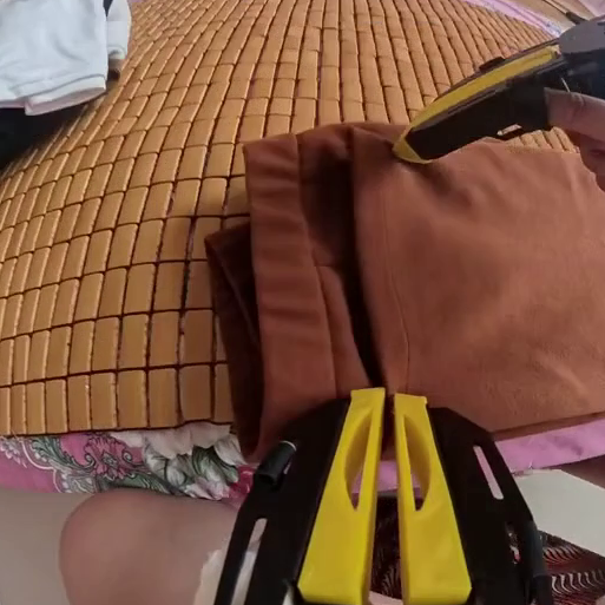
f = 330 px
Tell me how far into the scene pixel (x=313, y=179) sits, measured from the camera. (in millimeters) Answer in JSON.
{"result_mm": 196}

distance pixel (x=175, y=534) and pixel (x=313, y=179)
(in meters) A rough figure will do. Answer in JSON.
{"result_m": 0.24}

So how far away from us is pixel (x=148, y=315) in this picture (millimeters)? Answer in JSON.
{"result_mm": 219}

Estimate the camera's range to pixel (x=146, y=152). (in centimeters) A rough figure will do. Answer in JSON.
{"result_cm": 28}

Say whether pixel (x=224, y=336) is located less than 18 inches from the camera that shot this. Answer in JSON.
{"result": true}

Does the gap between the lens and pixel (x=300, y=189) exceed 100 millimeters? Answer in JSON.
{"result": true}

